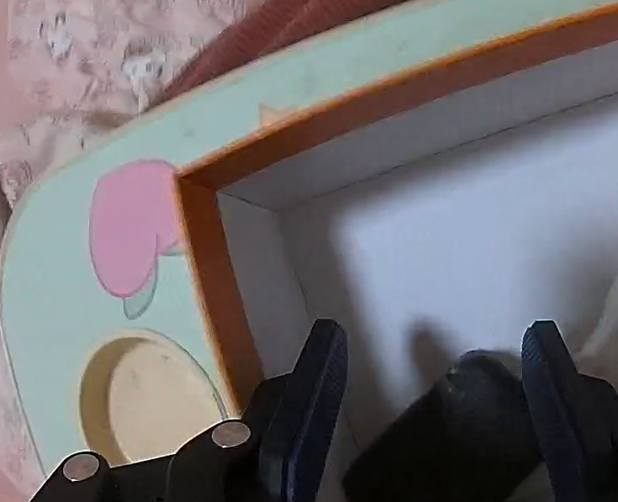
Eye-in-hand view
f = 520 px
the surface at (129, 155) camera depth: 0.211 m
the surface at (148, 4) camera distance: 0.361 m
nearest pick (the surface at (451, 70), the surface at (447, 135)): the surface at (451, 70)
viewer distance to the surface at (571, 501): 0.069 m
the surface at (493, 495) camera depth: 0.142 m
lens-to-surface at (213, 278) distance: 0.129 m
